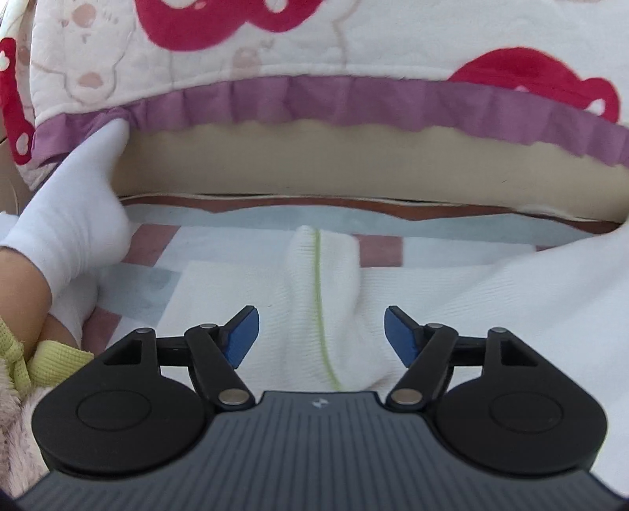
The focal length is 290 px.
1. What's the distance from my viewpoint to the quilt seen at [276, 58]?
0.215 meters.
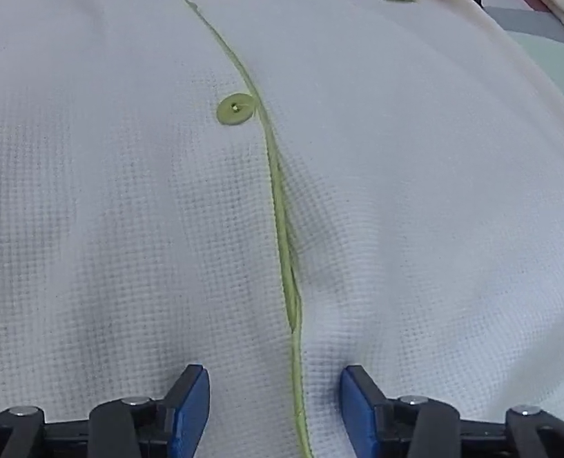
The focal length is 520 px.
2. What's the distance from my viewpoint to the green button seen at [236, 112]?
0.203 meters.
